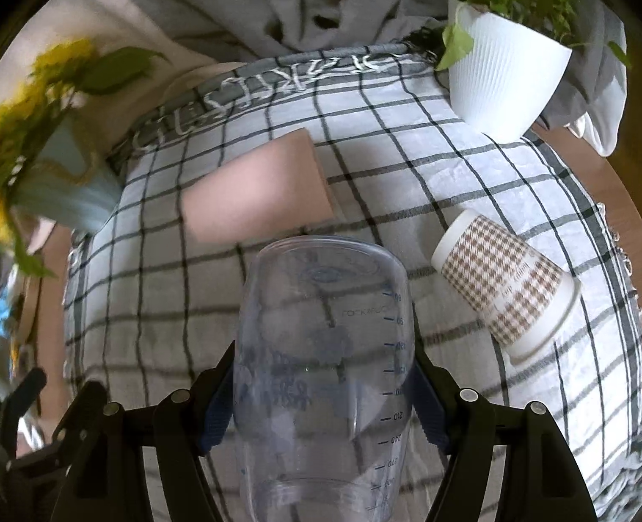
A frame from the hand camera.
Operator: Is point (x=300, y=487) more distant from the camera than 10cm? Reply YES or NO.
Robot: NO
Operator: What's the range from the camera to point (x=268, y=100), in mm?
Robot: about 303mm
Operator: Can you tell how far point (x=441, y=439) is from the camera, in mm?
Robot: about 61mm
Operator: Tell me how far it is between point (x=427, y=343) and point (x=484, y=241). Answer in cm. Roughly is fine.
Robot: about 8cm
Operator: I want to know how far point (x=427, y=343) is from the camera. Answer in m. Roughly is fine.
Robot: about 0.16m
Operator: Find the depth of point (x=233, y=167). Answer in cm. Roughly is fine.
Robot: about 17cm
